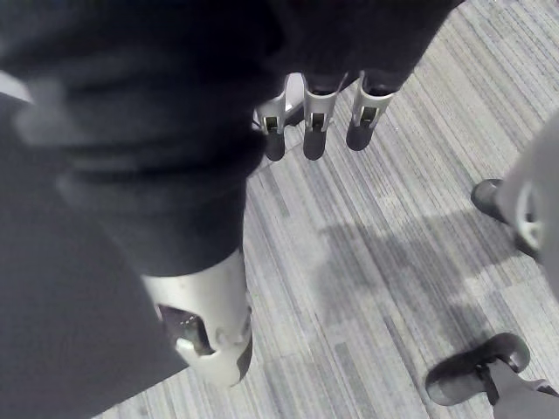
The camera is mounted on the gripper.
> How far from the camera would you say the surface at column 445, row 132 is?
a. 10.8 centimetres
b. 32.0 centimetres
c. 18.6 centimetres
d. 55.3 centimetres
d
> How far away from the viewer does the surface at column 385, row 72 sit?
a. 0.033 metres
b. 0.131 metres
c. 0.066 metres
c
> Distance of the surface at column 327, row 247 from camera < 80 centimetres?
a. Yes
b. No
a
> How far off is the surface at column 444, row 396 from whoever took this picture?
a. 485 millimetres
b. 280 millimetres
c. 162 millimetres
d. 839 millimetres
a
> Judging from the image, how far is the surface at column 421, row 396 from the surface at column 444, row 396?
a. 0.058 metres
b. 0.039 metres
b
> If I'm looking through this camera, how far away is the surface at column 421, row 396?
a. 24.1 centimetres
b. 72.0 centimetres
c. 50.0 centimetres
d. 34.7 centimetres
c
